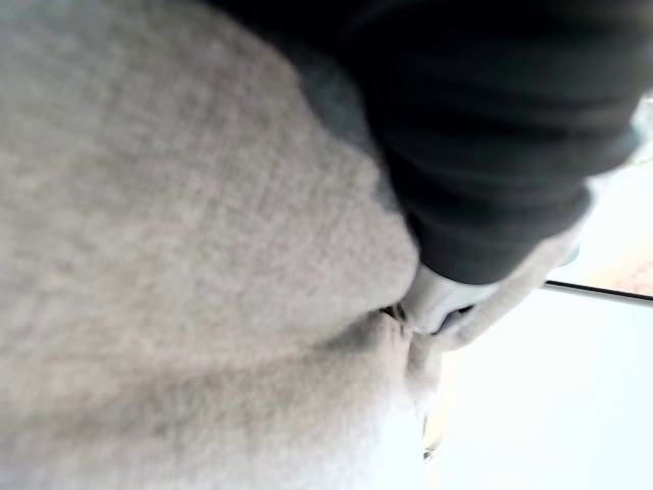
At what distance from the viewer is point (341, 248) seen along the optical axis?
0.214ft

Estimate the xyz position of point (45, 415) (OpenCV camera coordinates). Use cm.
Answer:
(-4.3, 2.4, 4.5)

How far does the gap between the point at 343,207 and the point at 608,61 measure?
0.04m

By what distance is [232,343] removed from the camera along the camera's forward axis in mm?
65

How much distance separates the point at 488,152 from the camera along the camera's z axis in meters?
0.05

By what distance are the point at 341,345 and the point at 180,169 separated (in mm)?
54

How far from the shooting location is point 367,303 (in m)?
0.08

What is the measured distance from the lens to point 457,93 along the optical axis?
0.157ft

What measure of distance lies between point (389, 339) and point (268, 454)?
0.140 feet

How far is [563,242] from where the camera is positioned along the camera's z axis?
0.08 metres

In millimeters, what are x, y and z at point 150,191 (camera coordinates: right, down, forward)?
(-27, -9, 46)

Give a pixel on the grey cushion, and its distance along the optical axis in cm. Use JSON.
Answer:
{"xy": [184, 255], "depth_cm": 5.0}

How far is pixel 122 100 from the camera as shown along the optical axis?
42 millimetres

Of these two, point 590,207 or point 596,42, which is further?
point 590,207

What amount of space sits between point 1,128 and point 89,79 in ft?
0.04

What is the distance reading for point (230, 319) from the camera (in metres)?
0.06

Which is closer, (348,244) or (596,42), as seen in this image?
(596,42)
